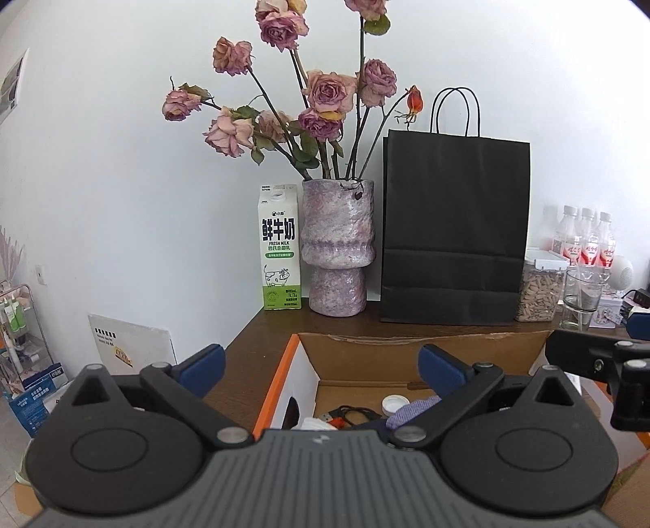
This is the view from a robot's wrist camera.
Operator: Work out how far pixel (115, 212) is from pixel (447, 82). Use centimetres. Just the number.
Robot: 90.4
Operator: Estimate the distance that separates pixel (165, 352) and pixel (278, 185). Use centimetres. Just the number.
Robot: 61.4
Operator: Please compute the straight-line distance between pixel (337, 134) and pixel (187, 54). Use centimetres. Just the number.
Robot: 51.4
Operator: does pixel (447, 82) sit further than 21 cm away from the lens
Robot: yep
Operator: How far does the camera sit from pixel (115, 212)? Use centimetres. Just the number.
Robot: 71.9
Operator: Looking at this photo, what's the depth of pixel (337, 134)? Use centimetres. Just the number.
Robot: 40.9
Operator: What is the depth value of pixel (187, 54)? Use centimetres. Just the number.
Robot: 55.6
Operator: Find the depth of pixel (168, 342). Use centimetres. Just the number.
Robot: 80.3
